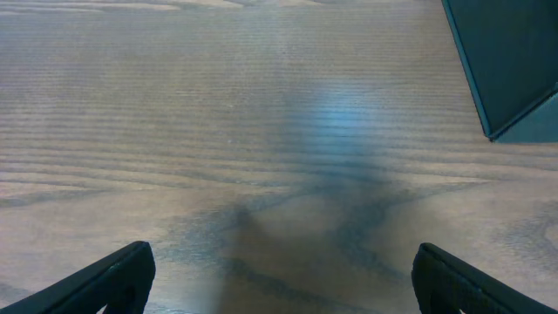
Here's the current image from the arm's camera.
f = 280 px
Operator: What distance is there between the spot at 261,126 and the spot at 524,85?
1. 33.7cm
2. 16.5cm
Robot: 2. 16.5cm
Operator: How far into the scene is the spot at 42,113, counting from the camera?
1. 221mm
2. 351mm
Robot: 1. 221mm
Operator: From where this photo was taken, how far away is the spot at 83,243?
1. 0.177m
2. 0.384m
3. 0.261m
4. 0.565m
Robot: 1. 0.177m
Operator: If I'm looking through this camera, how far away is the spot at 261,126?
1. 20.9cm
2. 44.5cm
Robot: 1. 20.9cm
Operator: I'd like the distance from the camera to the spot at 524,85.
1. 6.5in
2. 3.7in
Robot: 1. 6.5in
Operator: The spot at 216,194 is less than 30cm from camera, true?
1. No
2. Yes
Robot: 2. Yes
